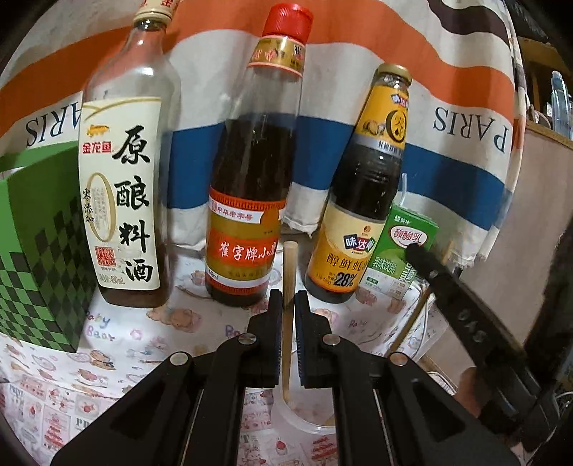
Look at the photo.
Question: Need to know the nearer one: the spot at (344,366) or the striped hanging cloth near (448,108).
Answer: The spot at (344,366)

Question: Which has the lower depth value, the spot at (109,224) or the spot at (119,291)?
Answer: The spot at (109,224)

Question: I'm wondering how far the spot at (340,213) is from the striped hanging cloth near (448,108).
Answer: Around 22.7 cm

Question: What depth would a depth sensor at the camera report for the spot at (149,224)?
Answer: Around 12.7 cm

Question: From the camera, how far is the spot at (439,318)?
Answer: Around 33.3 cm

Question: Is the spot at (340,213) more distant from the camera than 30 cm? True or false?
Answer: False

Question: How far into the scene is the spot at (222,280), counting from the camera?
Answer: Around 17.6 cm

